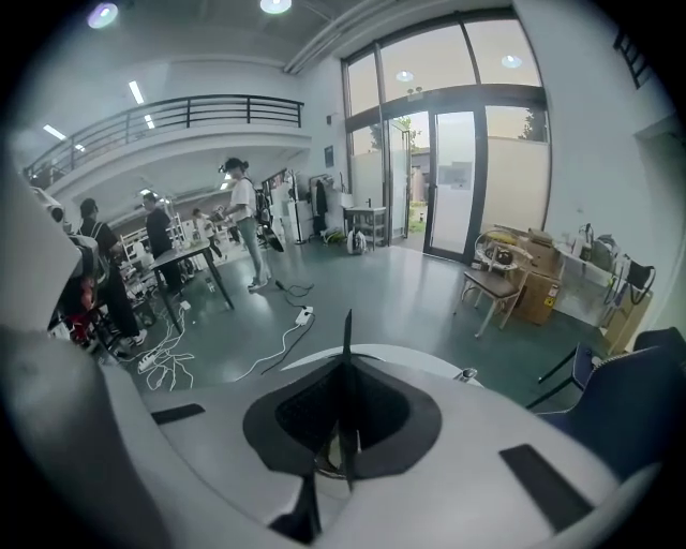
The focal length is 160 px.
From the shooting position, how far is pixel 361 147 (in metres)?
3.08

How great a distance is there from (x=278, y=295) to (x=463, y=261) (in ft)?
10.26

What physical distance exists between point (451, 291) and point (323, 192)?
3642 mm

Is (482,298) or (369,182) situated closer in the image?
(482,298)

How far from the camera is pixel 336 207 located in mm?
3802

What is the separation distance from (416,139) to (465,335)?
12.390 feet

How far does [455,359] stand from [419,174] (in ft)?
12.29

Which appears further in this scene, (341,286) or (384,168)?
(384,168)

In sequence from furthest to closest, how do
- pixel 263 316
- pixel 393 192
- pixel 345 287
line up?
pixel 393 192, pixel 345 287, pixel 263 316

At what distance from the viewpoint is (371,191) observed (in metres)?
3.36

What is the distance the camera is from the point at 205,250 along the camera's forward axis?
141.5 centimetres

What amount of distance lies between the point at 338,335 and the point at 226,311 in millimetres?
1459

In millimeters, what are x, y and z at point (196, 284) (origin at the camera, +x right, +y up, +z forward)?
(-2877, -138, 2470)

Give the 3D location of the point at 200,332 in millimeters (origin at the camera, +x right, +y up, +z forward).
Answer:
(-1596, -611, 1379)

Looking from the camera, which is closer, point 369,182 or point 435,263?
point 435,263

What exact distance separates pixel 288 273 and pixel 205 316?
4.544 ft

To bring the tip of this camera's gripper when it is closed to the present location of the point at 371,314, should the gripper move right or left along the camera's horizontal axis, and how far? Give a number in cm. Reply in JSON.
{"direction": "right", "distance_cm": 26.3}

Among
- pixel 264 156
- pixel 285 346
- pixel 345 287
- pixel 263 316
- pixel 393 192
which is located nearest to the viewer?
pixel 285 346

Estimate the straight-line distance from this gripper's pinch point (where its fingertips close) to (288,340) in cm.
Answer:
141.7

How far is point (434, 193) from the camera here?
8.167 feet

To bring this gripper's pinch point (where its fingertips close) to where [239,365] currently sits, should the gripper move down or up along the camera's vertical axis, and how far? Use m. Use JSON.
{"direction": "down", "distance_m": 0.658}

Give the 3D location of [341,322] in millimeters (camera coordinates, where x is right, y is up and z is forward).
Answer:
(-44, -429, 1518)

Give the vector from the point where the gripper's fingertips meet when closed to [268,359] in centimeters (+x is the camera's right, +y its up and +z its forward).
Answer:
(-61.3, -60.5, 103.7)

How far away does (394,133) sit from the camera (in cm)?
265.3

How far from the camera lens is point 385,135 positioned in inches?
101.35

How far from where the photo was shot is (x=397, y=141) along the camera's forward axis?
2.76 m

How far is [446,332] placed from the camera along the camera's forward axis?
1.29 meters
